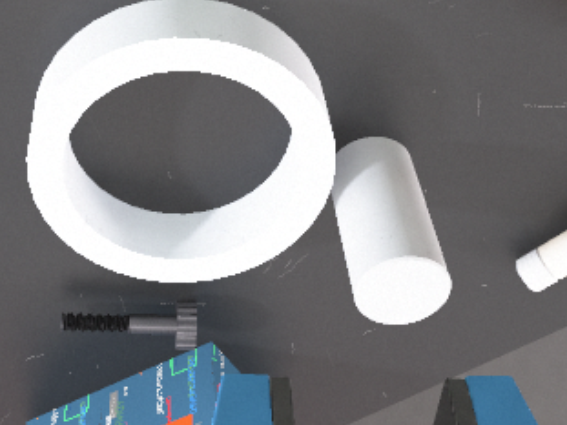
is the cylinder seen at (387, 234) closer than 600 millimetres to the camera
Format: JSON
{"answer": true}
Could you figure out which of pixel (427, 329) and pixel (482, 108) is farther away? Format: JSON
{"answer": "pixel (427, 329)"}
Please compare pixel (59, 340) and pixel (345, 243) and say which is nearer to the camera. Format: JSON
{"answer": "pixel (345, 243)"}
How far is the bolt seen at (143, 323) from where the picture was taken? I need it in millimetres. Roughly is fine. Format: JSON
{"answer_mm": 371}
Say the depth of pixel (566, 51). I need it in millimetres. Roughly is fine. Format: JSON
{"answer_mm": 326}
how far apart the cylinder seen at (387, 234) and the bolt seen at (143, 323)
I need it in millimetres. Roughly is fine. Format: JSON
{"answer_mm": 115}
